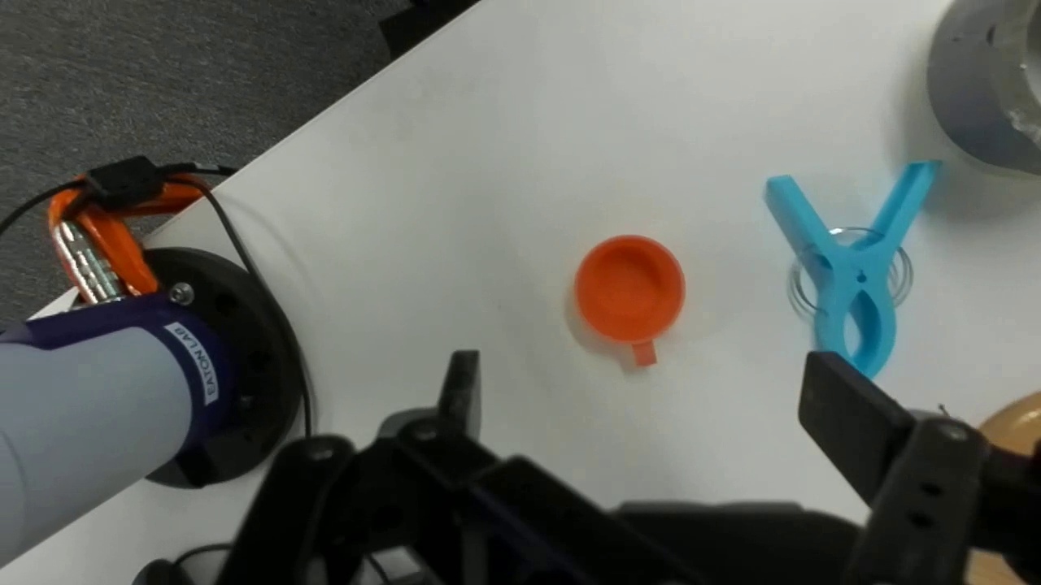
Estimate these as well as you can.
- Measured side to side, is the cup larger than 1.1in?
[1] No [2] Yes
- [2] Yes
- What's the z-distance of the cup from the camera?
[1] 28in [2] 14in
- [2] 14in
